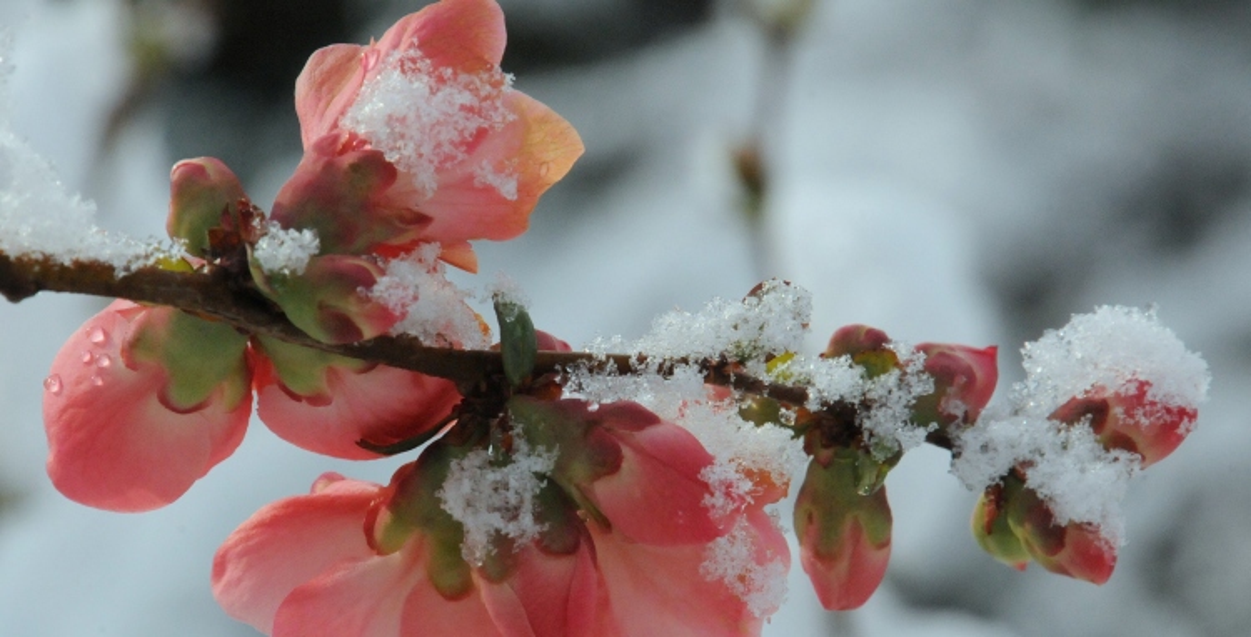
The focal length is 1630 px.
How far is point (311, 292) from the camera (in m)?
0.10
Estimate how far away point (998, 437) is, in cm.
11.8
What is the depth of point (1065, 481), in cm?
11.6
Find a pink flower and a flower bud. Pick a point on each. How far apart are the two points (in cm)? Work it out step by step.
Pink flower: at (144, 406), depth ≈ 11.7 cm
Flower bud: at (843, 529), depth ≈ 12.2 cm
Offset across the image ≈ 5.2 cm
Depth offset = 12.2 - 11.7 = 0.5 cm
Distance = √(offset across the image² + depth offset²) = √(5.2² + 0.5²) = 5.2 cm
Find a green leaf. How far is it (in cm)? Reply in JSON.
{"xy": [516, 341], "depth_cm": 11.0}
